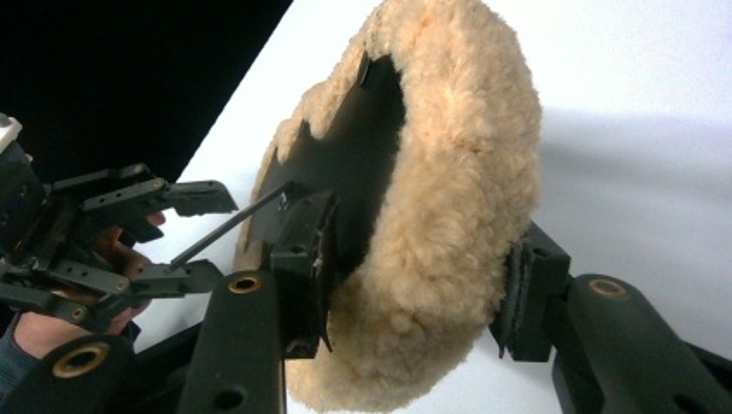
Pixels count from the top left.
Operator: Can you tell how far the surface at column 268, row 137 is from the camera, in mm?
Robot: 413 millimeters
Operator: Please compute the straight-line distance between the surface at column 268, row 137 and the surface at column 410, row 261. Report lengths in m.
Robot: 0.366 meters
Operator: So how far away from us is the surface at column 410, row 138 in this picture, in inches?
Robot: 3.3 inches
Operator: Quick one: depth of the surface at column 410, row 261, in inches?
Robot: 3.0 inches
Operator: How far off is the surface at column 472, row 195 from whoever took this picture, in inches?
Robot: 2.9 inches
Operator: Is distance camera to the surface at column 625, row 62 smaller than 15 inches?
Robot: Yes
